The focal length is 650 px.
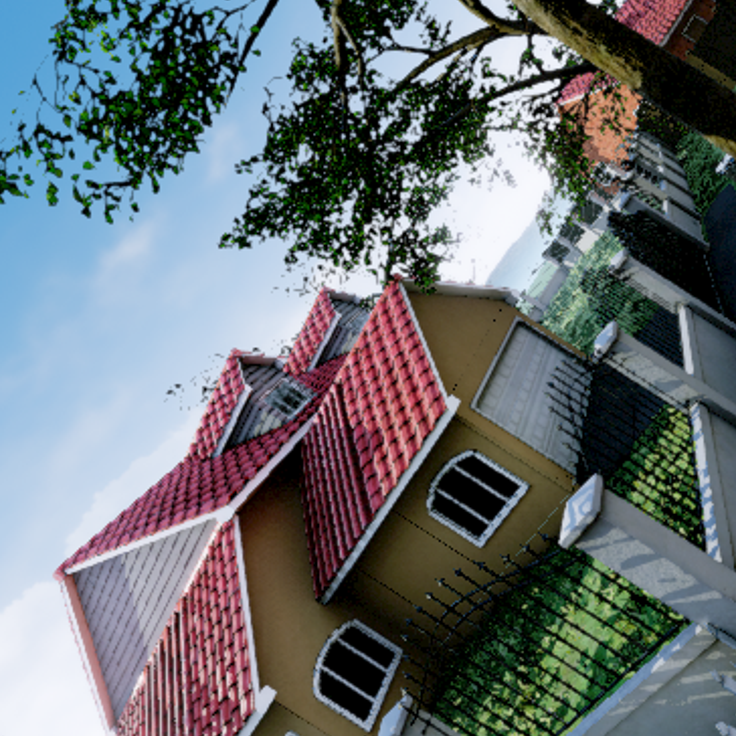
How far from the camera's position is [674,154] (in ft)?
95.5

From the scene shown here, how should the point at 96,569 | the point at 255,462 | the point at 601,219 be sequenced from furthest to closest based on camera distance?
1. the point at 601,219
2. the point at 96,569
3. the point at 255,462

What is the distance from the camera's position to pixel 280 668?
1431 cm

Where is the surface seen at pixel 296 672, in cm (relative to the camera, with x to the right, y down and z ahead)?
(-132, 618, 1436)

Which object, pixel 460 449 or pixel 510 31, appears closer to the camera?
pixel 460 449

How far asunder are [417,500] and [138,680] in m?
11.6

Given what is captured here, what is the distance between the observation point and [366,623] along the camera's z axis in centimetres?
1579

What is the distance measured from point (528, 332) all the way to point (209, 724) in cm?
1149

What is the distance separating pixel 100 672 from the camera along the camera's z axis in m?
21.3

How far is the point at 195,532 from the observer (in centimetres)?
1725

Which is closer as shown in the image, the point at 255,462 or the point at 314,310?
the point at 255,462

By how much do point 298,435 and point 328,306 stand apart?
7554 millimetres

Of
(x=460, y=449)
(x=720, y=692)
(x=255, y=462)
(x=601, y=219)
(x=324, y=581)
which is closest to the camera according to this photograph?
(x=720, y=692)

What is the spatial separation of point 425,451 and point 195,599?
25.7 feet

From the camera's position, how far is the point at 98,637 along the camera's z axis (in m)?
20.7

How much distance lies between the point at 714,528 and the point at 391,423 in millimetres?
9026

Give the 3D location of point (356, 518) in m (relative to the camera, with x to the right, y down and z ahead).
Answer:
(-0.12, 3.19, 14.57)

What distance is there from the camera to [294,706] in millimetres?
13839

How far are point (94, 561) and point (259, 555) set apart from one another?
5.26m

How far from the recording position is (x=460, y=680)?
45.6 ft

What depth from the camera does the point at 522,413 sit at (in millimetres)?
13939

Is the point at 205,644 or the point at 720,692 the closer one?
the point at 720,692

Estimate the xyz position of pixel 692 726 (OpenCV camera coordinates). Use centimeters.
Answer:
(270, 295, 523)
